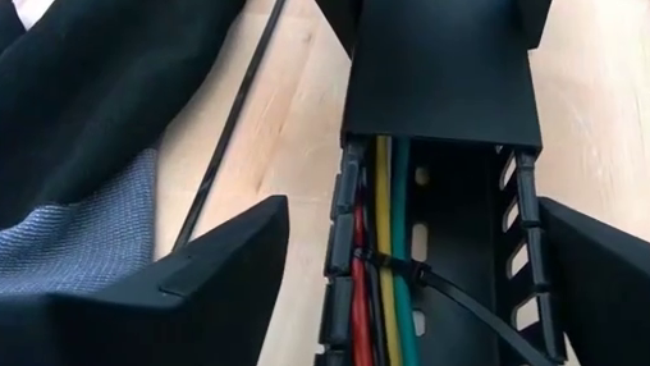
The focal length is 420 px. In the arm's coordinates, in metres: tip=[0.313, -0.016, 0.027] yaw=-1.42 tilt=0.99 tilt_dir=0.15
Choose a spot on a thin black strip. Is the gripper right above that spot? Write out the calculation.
Thin black strip: pixel (404, 265)
Going straight down, the gripper lands at: (412, 229)
Offset right in the picture ≈ -0.002 m
Offset up in the picture ≈ -0.010 m
Picture right, in the arm's axes = (cos(yaw), sin(yaw)) = (cos(-1.42), sin(-1.42)) = (0.150, -0.989)
Picture up, in the arm's axes = (-sin(yaw), cos(yaw)) = (0.989, 0.150)
Move = offset right × picture right + offset up × picture up = -0.002 × (0.150, -0.989) + (-0.010) × (0.989, 0.150) = (-0.010, 0.000) m
Target = tip + move = (0.313, -0.016) + (-0.010, 0.000) = (0.303, -0.016) m
Length of the move = √((-0.010)² + 0.000²) = 0.010 m
Lined up (within 0.02 m)? 0.010 < 0.02, so yes
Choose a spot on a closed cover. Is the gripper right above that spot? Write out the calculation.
Closed cover: pixel (443, 54)
Going straight down, the gripper lands at: (412, 229)
Offset right in the picture ≈ 0.009 m
Offset up in the picture ≈ 0.039 m
Picture right, in the arm's axes = (cos(yaw), sin(yaw)) = (cos(-1.42), sin(-1.42)) = (0.150, -0.989)
Picture up, in the arm's axes = (-sin(yaw), cos(yaw)) = (0.989, 0.150)
Move = offset right × picture right + offset up × picture up = 0.009 × (0.150, -0.989) + 0.039 × (0.989, 0.150) = (0.040, -0.003) m
Target = tip + move = (0.313, -0.016) + (0.040, -0.003) = (0.353, -0.019) m
Length of the move = √(0.040² + (-0.003)²) = 0.040 m
Lined up (within 0.02 m)? 0.040 ≥ 0.02, so no
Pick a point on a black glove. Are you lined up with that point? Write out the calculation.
Black glove: pixel (78, 105)
Going straight down, the gripper lands at: (412, 229)
Offset right in the picture ≈ -0.122 m
Offset up in the picture ≈ 0.055 m
Picture right, in the arm's axes = (cos(yaw), sin(yaw)) = (cos(-1.42), sin(-1.42)) = (0.150, -0.989)
Picture up, in the arm's axes = (-sin(yaw), cos(yaw)) = (0.989, 0.150)
Move = offset right × picture right + offset up × picture up = -0.122 × (0.150, -0.989) + 0.055 × (0.989, 0.150) = (0.036, 0.129) m
Target = tip + move = (0.313, -0.016) + (0.036, 0.129) = (0.349, 0.113) m
Length of the move = √(0.036² + 0.129²) = 0.134 m
Lined up (within 0.02 m)? 0.134 ≥ 0.02, so no
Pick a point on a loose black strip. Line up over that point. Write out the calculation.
Loose black strip: pixel (238, 105)
Going straight down, the gripper lands at: (412, 229)
Offset right in the picture ≈ -0.066 m
Offset up in the picture ≈ 0.064 m
Picture right, in the arm's axes = (cos(yaw), sin(yaw)) = (cos(-1.42), sin(-1.42)) = (0.150, -0.989)
Picture up, in the arm's axes = (-sin(yaw), cos(yaw)) = (0.989, 0.150)
Move = offset right × picture right + offset up × picture up = -0.066 × (0.150, -0.989) + 0.064 × (0.989, 0.150) = (0.053, 0.075) m
Target = tip + move = (0.313, -0.016) + (0.053, 0.075) = (0.366, 0.059) m
Length of the move = √(0.053² + 0.075²) = 0.092 m
Lined up to begin with (within 0.02 m)? 0.092 ≥ 0.02, so no
